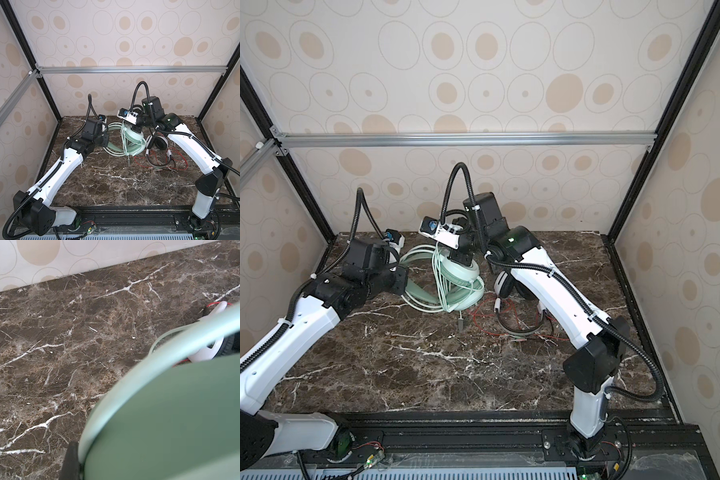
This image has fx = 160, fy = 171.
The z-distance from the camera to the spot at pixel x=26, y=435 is 29.8 cm.
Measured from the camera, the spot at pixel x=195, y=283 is 52.9 cm away.
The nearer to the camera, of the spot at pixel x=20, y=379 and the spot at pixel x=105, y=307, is the spot at pixel x=20, y=379.
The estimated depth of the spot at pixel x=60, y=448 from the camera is 30.4 cm.
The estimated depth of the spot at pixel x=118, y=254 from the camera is 49.8 cm.
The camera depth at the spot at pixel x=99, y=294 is 45.7 cm.
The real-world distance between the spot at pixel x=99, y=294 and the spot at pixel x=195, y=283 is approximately 27.9 cm.
